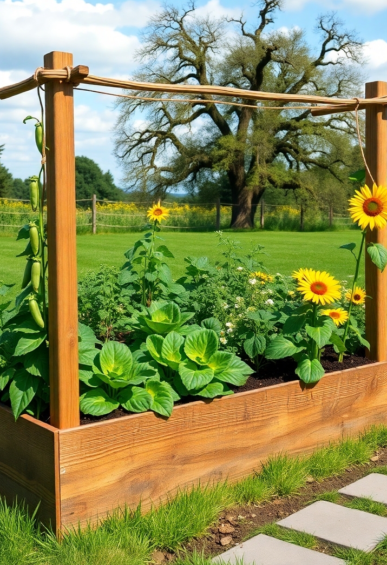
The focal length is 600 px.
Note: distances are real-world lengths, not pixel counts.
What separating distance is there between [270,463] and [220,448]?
12.2 inches

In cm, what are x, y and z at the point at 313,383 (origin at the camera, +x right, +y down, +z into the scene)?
(55, 47, 280)

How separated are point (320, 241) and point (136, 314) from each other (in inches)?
624

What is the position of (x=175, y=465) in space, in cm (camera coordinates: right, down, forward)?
(-7, 70, 231)

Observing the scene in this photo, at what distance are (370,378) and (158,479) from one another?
4.56ft

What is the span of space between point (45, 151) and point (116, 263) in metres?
7.80

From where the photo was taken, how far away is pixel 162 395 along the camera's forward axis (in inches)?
89.8

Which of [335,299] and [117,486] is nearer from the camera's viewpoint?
[117,486]

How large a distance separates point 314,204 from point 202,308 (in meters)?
23.0

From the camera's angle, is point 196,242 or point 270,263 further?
point 196,242

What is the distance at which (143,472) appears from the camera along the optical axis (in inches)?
86.8

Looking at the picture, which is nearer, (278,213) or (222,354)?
(222,354)

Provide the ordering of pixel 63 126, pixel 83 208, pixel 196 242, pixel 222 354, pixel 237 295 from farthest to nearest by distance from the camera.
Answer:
pixel 83 208 → pixel 196 242 → pixel 237 295 → pixel 222 354 → pixel 63 126

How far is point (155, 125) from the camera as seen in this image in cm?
2510

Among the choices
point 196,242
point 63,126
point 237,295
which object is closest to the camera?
point 63,126

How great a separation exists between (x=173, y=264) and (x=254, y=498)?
717 centimetres

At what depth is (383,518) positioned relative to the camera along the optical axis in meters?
2.30

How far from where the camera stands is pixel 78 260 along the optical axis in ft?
34.2

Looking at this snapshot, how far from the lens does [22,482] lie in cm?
218

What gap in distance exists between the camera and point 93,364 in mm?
2341

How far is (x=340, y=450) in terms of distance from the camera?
2.92 m

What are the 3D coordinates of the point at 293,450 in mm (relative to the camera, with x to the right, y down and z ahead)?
(456, 773, 2784)

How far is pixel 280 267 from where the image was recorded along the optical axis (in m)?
9.77
